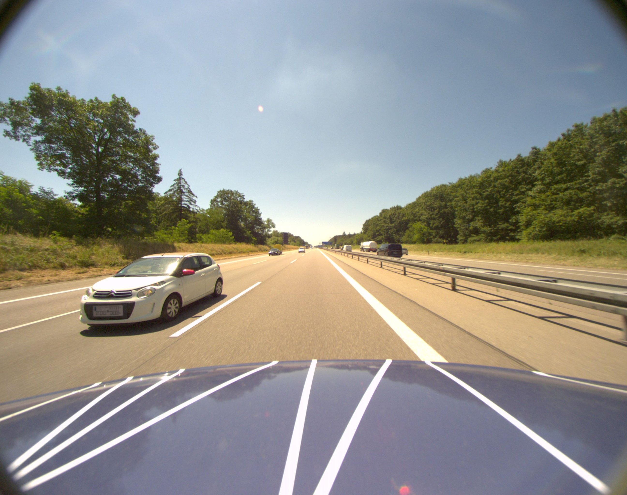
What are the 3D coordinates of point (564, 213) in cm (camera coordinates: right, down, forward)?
(3450, -504, 3039)

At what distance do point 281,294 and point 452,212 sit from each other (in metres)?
74.4

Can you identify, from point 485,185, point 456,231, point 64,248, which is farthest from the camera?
point 456,231

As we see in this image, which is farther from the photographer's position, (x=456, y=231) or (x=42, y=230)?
(x=456, y=231)

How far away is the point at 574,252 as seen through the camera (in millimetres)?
21720

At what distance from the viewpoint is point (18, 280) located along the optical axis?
11.1 metres

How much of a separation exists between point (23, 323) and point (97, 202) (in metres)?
26.8

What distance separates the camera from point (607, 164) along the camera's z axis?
2717 centimetres

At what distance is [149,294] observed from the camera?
4581mm

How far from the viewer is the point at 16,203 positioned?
15188mm

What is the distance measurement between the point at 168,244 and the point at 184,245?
3414mm

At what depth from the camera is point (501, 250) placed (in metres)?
30.6

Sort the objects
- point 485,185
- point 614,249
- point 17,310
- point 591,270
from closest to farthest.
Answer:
point 17,310 → point 591,270 → point 614,249 → point 485,185

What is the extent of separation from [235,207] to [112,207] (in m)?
47.3

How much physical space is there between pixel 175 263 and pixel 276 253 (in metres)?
39.2

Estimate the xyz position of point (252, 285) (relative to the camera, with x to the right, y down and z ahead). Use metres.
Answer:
(-2.78, 1.58, 9.80)

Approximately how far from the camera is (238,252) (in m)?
45.0

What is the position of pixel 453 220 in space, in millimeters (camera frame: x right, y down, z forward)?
(39576, -8289, 62663)

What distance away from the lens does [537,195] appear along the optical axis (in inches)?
1362

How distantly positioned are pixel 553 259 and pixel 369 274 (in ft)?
77.7

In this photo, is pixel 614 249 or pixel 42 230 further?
pixel 614 249

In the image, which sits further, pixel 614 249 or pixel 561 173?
pixel 561 173

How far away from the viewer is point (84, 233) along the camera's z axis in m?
21.1
